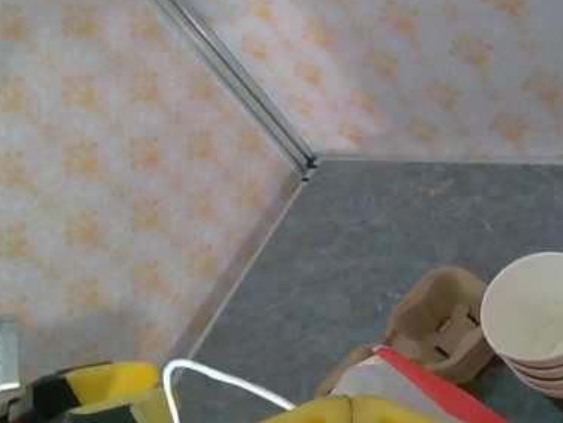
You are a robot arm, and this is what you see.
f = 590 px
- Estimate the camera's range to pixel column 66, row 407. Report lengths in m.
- 0.438 meters
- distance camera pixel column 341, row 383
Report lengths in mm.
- 332 millimeters
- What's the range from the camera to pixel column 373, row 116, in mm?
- 872 millimeters
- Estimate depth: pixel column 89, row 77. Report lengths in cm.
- 84.9 centimeters
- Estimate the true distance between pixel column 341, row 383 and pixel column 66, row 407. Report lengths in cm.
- 21.7 centimeters
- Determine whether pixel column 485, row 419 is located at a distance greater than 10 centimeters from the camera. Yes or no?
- yes
